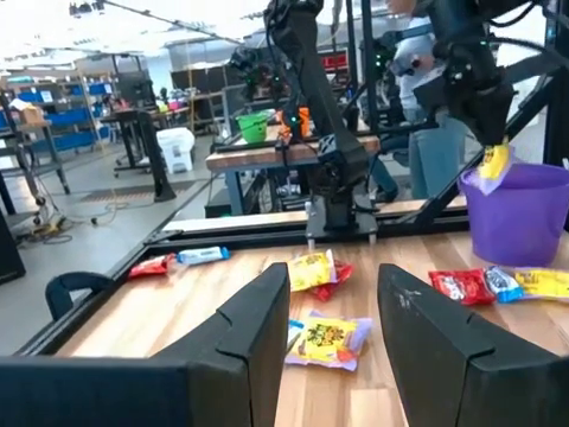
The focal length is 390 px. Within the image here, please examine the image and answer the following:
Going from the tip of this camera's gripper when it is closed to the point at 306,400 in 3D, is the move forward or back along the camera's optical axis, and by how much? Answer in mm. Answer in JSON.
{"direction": "forward", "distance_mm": 249}

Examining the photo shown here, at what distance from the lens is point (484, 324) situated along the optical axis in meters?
0.067

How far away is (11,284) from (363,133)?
282.4 cm

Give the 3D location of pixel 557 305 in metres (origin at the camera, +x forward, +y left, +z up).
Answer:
(0.428, -0.318, -0.107)

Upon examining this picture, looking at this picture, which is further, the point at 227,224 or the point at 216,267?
the point at 227,224

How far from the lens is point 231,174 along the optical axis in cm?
180.5

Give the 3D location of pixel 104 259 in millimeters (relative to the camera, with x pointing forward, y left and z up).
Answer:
(3124, 1431, -366)

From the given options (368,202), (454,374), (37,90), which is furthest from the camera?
(37,90)

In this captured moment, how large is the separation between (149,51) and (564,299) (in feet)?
17.450

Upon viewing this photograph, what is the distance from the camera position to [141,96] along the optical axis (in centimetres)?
495.1

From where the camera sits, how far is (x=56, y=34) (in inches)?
180.27

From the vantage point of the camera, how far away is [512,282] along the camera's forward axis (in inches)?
17.78

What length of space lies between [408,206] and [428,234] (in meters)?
0.144

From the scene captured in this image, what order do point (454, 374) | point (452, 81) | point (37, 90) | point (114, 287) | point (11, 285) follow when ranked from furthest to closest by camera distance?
point (37, 90), point (11, 285), point (114, 287), point (452, 81), point (454, 374)

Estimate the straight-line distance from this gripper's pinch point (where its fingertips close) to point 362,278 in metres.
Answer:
0.462

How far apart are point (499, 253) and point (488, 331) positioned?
1.750ft

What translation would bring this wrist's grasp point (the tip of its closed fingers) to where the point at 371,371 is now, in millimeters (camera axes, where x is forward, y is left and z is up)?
(270, -72, -139)

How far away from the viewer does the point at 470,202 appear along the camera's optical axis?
0.529m

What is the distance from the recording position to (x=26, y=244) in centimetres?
370.8

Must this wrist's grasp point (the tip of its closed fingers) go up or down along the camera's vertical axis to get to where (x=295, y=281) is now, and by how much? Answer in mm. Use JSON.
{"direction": "down", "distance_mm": 77}

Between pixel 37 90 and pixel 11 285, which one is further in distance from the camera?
pixel 37 90

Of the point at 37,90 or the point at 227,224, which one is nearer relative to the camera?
the point at 227,224

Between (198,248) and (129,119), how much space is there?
4558mm

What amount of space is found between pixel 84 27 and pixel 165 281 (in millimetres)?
5087

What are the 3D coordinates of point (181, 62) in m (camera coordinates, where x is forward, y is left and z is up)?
(5.095, 1.337, 1.979)

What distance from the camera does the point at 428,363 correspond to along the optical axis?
71 mm

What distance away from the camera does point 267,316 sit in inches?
2.81
